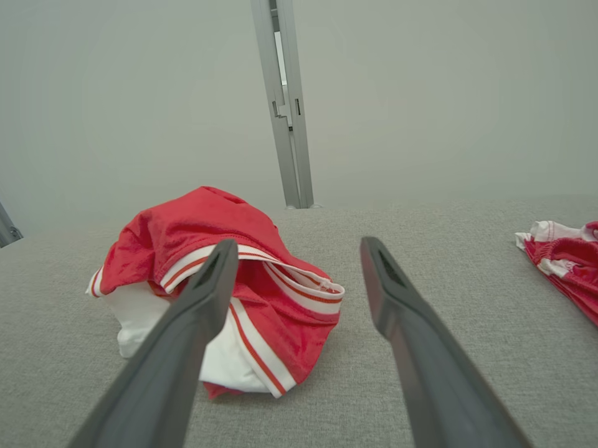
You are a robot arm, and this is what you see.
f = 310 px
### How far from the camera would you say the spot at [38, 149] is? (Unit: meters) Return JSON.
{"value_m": 0.837}

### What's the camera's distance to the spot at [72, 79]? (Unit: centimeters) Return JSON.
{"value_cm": 73.0}

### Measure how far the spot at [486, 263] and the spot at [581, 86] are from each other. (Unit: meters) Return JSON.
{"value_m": 0.560}

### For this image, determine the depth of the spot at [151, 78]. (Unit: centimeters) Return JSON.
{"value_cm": 70.5}

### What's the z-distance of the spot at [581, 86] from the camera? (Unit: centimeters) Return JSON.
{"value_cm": 59.6}

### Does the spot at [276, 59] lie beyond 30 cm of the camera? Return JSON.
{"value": true}

